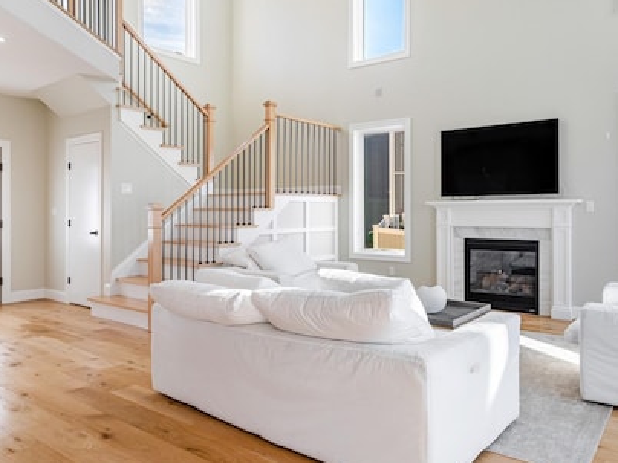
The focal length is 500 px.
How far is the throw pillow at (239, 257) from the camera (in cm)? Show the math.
Edges: (220, 257), (258, 266)
Real size ≈ 37.3 cm
Size in pixels = √((258 − 220)² + (266 − 257)²) = 39 px
Distance = focal length × real size ÷ size in pixels = 500 × 37.3 ÷ 39 = 478.2 cm
